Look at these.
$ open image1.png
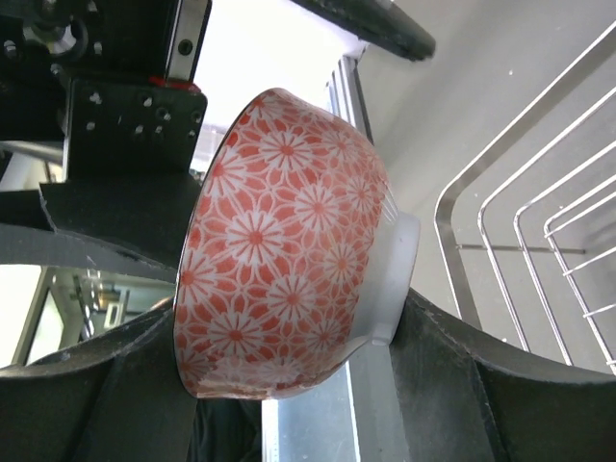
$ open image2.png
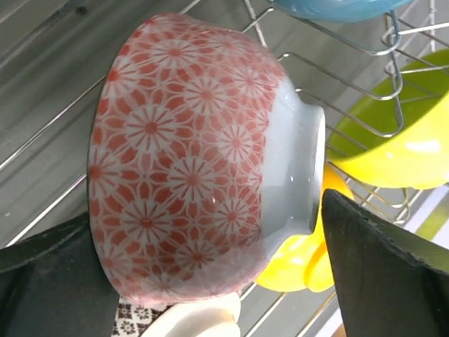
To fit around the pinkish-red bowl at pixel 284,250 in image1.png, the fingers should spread 0.064 meters.
